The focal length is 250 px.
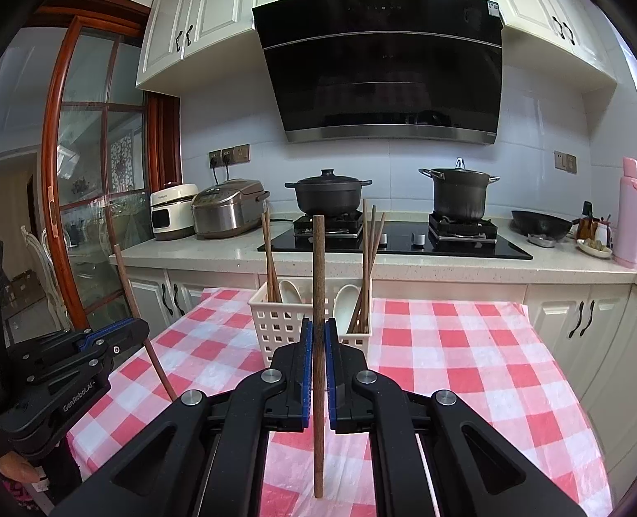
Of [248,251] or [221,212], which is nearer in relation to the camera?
[248,251]

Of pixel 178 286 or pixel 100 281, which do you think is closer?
pixel 178 286

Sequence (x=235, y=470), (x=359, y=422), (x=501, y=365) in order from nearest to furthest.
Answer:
(x=235, y=470), (x=359, y=422), (x=501, y=365)

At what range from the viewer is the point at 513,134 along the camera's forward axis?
0.817 meters

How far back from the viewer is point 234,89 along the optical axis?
107.7 centimetres

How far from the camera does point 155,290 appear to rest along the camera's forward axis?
0.832 metres

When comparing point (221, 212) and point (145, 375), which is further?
point (221, 212)

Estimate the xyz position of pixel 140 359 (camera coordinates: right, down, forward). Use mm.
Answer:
(-354, 198, 385)

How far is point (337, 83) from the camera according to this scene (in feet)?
2.598

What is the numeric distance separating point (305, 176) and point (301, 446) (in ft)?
3.588

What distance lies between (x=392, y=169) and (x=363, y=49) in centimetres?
54.0

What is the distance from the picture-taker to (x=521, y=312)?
45.7 cm

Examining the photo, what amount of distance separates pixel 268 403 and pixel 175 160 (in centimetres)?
156.6

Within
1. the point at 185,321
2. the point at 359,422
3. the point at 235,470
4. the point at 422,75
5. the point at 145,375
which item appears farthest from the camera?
the point at 422,75

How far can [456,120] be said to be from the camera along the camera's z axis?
0.788m

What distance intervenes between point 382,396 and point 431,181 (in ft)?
3.700

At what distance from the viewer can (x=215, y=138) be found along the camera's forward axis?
119.5cm

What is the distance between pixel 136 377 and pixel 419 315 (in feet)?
1.919

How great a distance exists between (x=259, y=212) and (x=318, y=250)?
969mm

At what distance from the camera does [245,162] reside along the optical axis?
119.5 centimetres

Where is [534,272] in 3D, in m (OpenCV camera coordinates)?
(0.536, 0.030, 0.461)

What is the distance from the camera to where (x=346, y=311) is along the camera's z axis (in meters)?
0.347

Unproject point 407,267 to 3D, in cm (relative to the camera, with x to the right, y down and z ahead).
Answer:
(20.1, 2.1, 54.9)
